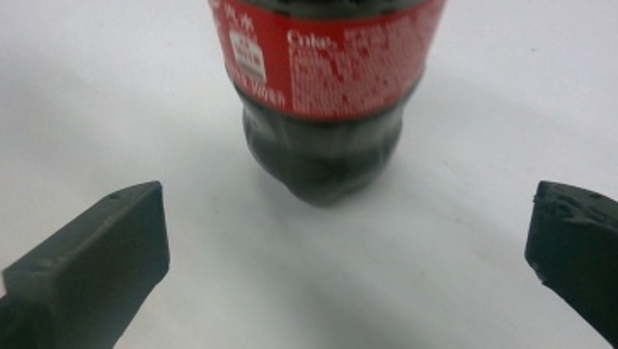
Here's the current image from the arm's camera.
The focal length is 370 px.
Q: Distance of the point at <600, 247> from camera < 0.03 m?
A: No
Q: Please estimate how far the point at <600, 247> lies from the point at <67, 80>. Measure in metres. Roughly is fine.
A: About 0.23 m
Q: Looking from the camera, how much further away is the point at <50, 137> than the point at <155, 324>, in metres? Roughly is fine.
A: About 0.04 m
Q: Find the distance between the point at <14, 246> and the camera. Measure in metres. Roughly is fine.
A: About 0.15 m
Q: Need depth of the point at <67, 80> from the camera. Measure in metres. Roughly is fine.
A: About 0.19 m
